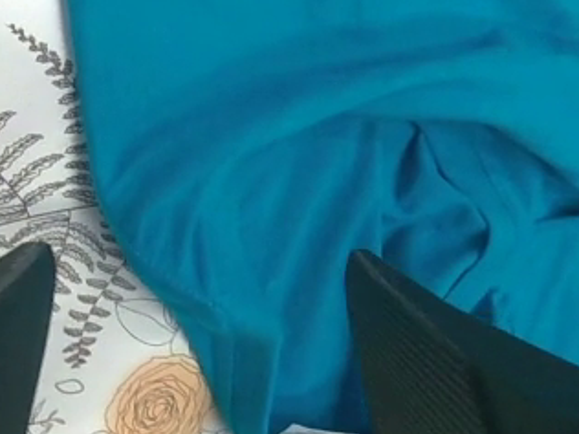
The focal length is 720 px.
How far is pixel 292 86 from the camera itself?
0.205m

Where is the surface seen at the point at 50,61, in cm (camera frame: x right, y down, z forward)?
(-6.0, -3.9, 17.2)

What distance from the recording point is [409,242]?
10.53 inches

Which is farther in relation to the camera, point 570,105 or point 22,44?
point 570,105

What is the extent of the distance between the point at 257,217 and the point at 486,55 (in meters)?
0.086

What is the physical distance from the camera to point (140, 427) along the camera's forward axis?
0.229 metres

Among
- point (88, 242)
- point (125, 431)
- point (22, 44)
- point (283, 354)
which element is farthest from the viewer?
point (283, 354)

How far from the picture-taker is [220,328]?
202 millimetres

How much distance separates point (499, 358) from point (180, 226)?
120 millimetres

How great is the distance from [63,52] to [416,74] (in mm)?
100

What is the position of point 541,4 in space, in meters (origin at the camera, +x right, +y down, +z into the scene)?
(0.088, -0.075, 0.259)

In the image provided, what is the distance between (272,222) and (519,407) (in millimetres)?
157

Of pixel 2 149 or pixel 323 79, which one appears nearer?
pixel 2 149

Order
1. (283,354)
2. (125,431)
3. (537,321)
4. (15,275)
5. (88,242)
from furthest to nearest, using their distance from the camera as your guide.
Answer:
(537,321) > (283,354) > (125,431) > (88,242) > (15,275)

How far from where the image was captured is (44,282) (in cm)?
14.2

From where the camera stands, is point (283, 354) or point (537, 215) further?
point (537, 215)

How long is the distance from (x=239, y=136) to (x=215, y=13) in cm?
3.4

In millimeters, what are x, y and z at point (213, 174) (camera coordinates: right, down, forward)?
(-21, -12, 199)

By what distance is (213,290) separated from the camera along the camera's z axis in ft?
0.665

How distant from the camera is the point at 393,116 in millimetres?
220

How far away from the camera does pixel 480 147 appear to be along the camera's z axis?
0.897 feet

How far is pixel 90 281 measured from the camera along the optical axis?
0.656 feet

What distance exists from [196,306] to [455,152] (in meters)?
0.119
